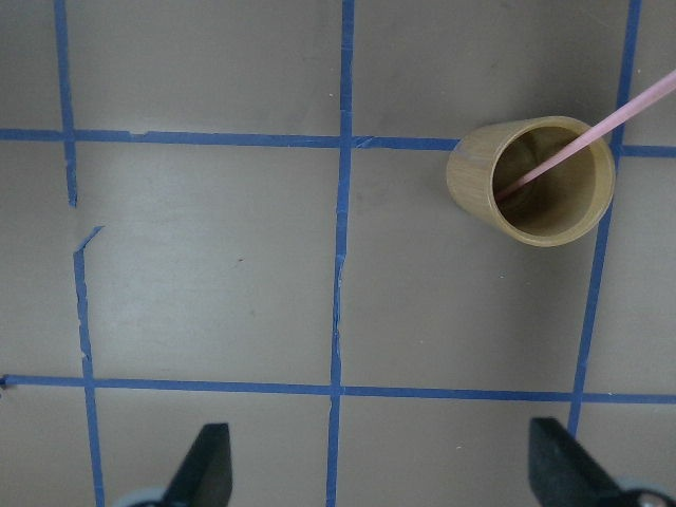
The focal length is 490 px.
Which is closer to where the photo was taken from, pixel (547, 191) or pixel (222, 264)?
Pixel (547, 191)
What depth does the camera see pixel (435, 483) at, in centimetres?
50.8 centimetres
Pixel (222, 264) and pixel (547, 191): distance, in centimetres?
29.2 centimetres
